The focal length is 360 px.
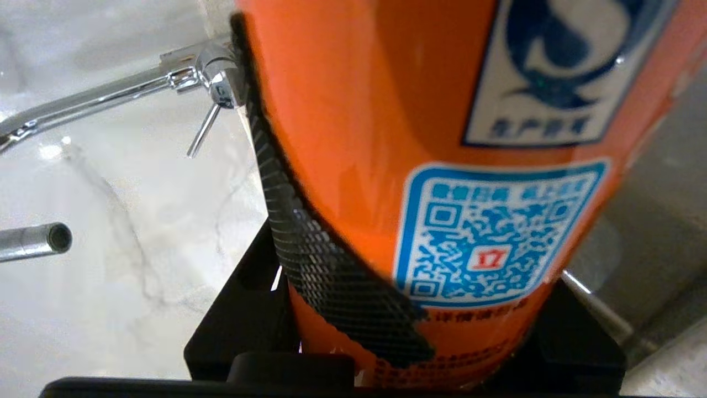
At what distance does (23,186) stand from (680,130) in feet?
2.263

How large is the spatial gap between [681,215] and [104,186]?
2.130 ft

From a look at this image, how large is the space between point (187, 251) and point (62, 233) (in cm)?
38.4

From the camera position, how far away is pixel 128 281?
603mm

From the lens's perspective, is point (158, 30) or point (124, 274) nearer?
point (158, 30)

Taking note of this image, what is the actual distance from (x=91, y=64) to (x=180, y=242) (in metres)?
0.309

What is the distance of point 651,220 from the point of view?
33.1cm

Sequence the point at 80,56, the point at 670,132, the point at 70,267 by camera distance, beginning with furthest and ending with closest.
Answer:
the point at 70,267 → the point at 80,56 → the point at 670,132

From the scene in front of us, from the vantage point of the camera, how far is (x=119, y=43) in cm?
39.9

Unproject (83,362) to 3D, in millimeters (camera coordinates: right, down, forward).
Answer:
(-506, 294, 659)

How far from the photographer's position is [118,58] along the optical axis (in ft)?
1.332

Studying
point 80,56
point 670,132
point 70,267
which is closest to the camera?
point 670,132

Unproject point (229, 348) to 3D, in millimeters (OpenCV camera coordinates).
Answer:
(-27, 31, 76)

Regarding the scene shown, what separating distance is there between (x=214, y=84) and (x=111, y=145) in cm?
19.7

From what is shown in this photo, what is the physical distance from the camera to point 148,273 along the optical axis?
0.613 metres

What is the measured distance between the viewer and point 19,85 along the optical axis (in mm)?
378

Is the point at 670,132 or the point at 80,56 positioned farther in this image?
the point at 80,56

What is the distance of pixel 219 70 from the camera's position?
0.368 meters

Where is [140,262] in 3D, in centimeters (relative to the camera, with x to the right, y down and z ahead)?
(-35.9, 9.8, 59.2)

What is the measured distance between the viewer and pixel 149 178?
51.5cm

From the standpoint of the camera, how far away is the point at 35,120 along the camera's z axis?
0.352 metres

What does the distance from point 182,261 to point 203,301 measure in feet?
0.419

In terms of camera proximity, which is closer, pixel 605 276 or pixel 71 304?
pixel 605 276
